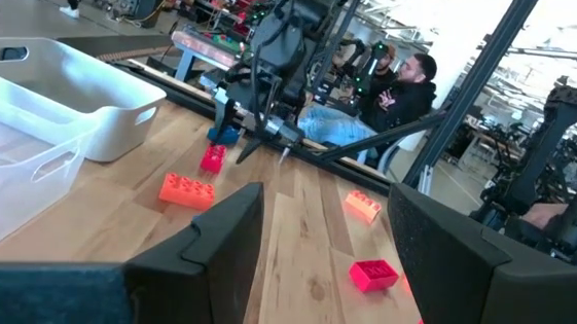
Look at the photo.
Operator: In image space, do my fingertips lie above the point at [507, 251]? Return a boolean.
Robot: True.
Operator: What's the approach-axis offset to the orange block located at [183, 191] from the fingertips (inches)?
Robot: Along the gripper's pointing direction, the orange block located at [183, 191] lies ahead of the fingertips by 10.6 in.
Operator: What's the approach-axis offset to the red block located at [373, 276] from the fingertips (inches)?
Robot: Along the gripper's pointing direction, the red block located at [373, 276] lies ahead of the fingertips by 9.7 in.
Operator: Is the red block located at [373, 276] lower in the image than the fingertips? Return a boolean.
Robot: True.
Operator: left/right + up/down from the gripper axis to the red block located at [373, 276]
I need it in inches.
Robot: The sideways and vertical offset from the gripper's axis to the red block located at [373, 276] is 3.2 in to the right and 9.9 in down.
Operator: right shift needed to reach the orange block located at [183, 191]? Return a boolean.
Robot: false
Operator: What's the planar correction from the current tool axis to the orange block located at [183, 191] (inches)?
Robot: In the gripper's own frame, pointing the fingers straight at the orange block located at [183, 191] calls for a shift of 6.2 in to the left and 5.6 in down.
